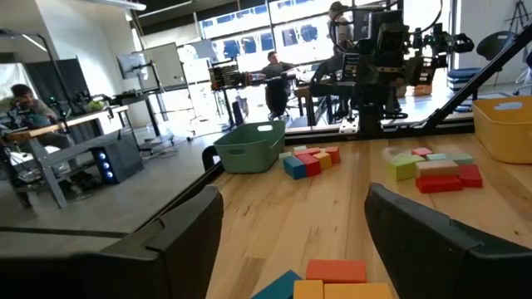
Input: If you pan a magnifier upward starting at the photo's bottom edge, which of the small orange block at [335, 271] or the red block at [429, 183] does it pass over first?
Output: The small orange block.
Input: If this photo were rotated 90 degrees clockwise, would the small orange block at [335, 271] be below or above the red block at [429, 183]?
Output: Above.
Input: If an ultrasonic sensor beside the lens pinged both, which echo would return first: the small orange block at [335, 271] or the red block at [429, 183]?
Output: The small orange block.
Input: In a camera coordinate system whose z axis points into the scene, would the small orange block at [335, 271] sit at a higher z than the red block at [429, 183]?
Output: No.
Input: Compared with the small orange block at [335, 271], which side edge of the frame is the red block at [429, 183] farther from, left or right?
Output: Left.
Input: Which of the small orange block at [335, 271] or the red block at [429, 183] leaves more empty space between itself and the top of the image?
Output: The small orange block.
